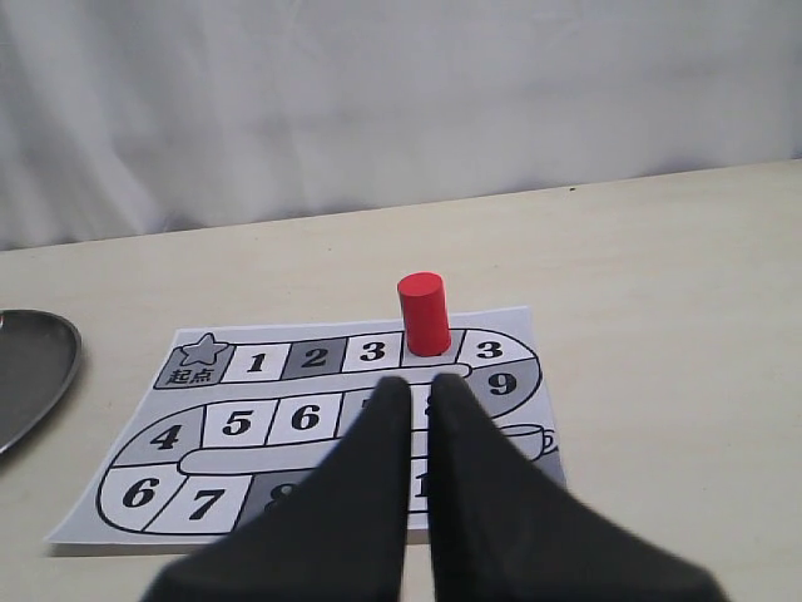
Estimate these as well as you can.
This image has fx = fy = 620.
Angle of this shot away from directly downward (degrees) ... 58°
